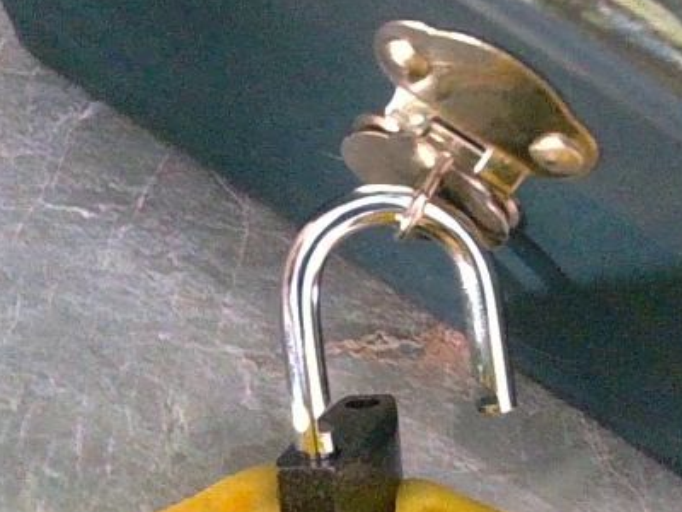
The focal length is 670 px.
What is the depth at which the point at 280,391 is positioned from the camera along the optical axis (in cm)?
11.3

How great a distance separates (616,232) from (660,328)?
0.76 inches

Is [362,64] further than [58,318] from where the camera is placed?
No

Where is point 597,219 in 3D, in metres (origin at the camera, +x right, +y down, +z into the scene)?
(0.026, -0.004, 0.066)

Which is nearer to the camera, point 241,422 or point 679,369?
point 679,369

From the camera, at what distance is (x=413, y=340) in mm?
119

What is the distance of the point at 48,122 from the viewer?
12.1 cm

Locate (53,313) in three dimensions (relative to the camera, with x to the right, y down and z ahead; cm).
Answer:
(-4.8, 1.0, 11.1)

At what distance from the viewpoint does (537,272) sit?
0.275 ft

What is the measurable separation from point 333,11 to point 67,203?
0.243 feet

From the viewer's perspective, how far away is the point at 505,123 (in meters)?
0.061

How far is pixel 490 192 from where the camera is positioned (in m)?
0.071

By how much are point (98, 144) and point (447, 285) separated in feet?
0.222

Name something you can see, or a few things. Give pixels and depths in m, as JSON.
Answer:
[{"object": "padlock", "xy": [341, 461], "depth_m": 0.077}, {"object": "blue tin", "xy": [142, 11], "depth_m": 0.086}]

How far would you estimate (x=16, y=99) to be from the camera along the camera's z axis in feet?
0.399

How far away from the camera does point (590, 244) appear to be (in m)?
0.071

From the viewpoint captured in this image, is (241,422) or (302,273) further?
(241,422)
